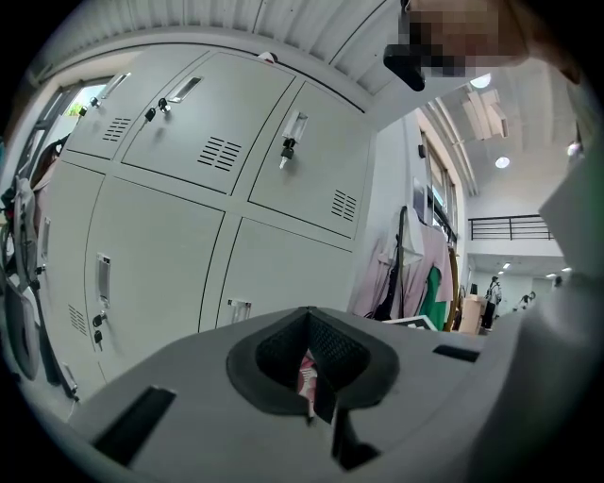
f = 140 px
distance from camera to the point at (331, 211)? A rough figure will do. ~320 mm
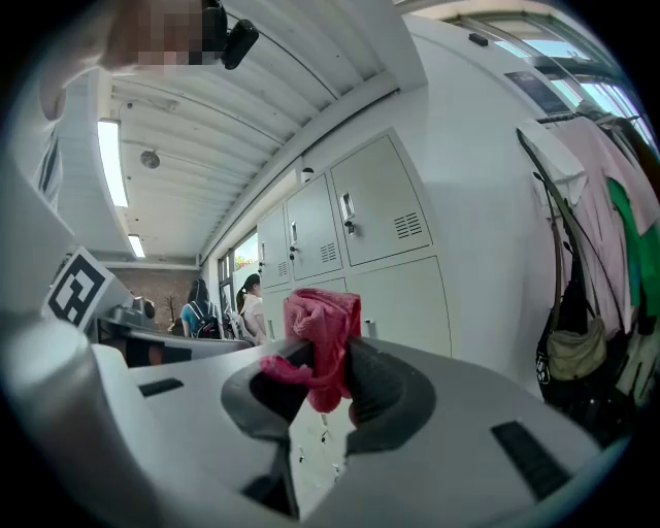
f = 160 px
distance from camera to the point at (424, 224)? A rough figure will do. ~385 mm
